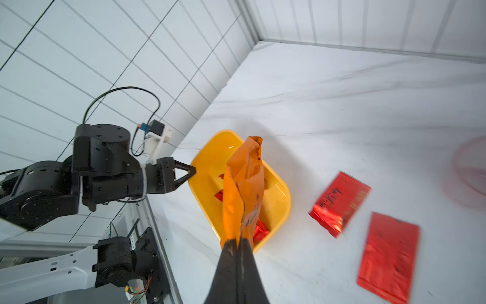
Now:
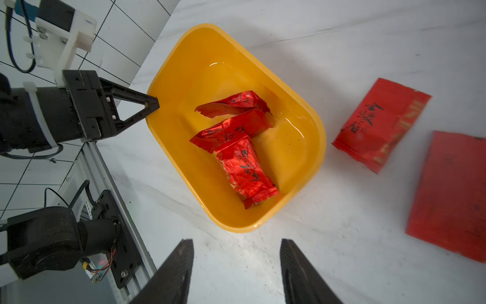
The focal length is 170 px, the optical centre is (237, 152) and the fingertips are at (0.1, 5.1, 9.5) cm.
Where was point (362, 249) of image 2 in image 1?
[329, 294]
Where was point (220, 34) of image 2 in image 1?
[236, 136]
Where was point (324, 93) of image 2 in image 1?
[305, 176]
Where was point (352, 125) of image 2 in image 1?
[320, 202]
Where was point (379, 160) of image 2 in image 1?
[338, 228]
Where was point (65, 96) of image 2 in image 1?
[156, 169]
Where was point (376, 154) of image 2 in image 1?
[335, 224]
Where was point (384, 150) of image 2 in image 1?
[340, 221]
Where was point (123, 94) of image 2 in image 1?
[179, 166]
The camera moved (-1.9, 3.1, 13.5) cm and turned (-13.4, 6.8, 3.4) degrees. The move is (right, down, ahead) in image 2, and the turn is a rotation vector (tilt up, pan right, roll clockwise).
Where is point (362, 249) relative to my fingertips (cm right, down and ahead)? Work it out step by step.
In image 1: (329, 294)
Lens distortion: small
With the camera's turn undone = (329, 294) rotated by (13.4, -6.8, -3.4) degrees = (300, 228)
Parallax in x = 300 - 362 = -62 px
Pixels from centre = 300 - 237 = 63 px
Depth = (focal length * move right - pixels from centre * move ahead) / parallax = (170 * (-1.9) - 63 * 13.5) / (-62) = (-323 - 850.5) / (-62) = -1173.5 / (-62) = 18.9 cm
Right of the camera ~ 13.9 cm
Down from the camera ~ 10.2 cm
From the fingertips = (right, down, depth) - fingertips = (13.9, 10.2, 18.9) - (0.1, 5.1, 9.5) = (13.8, 5.1, 9.4) cm
Between the fingers? no
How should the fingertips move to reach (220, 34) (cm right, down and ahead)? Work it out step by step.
In image 1: (236, 136)
Lens distortion: small, but non-square pixels can throw off triangulation
Depth by eye ~ 22.0 cm
Right of the camera ~ -2.2 cm
Down from the camera ~ -14.2 cm
From the fingertips = (right, down, depth) - fingertips = (-2.2, -14.2, 22.0) - (0.1, 5.1, 9.5) = (-2.3, -19.3, 12.5) cm
Between the fingers? no
